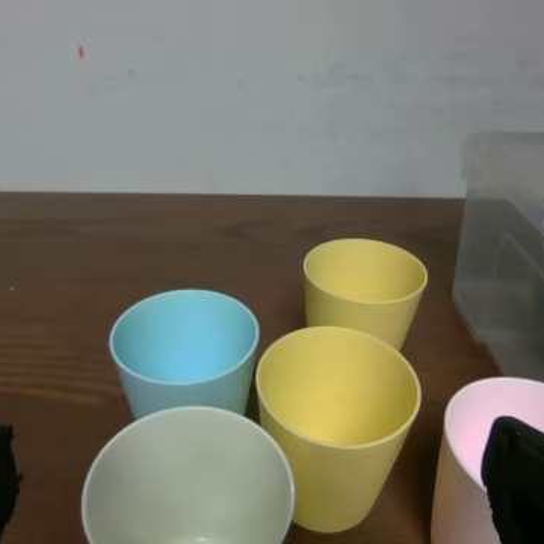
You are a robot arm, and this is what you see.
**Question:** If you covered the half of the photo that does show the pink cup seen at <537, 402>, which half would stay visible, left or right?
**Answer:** Left.

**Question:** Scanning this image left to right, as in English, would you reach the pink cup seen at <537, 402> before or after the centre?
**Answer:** After.

